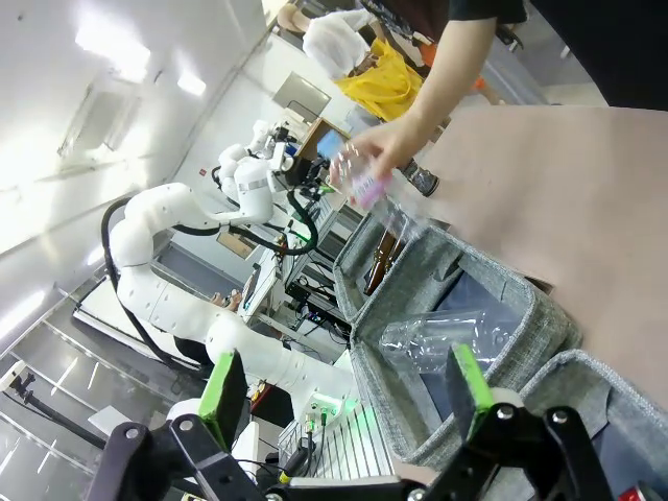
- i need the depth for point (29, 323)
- 277.2 centimeters
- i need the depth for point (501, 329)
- 43.0 centimeters
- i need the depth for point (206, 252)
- 598.2 centimeters
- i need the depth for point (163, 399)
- 325.5 centimeters
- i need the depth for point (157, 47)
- 270.6 centimeters
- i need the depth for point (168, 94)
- 347.7 centimeters
